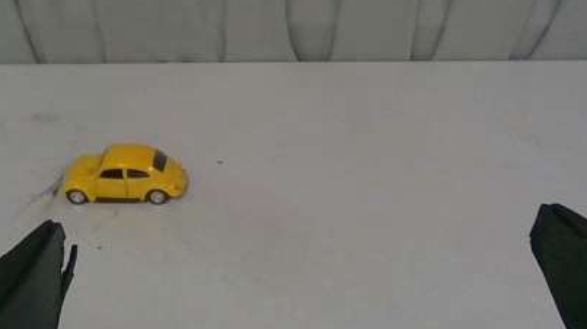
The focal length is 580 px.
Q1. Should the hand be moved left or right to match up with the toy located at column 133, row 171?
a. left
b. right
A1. a.

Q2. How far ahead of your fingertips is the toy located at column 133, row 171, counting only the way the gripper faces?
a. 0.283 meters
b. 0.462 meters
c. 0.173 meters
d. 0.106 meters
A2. a.

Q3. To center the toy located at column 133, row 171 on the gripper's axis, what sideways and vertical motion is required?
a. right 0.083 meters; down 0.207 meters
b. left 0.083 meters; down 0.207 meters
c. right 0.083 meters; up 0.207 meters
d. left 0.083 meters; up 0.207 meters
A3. b.

